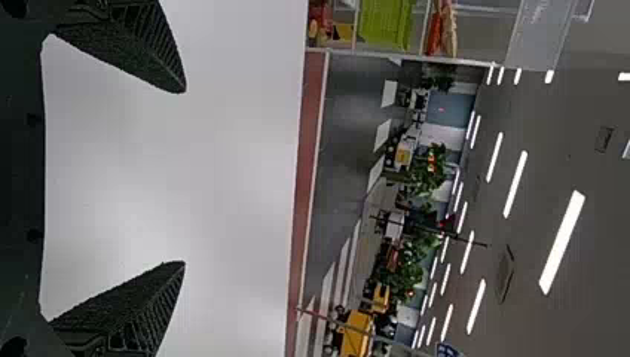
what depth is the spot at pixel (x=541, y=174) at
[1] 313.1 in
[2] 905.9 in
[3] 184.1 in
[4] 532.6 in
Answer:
3
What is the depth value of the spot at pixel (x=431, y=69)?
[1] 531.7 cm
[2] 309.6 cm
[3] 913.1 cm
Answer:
3
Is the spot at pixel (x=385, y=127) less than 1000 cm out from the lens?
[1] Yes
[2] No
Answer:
1
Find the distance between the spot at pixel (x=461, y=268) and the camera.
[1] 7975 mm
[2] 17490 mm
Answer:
1
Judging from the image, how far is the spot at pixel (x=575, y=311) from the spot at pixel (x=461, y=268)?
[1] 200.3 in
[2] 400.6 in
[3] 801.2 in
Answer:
1
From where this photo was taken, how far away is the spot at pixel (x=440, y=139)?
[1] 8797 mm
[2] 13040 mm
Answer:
1
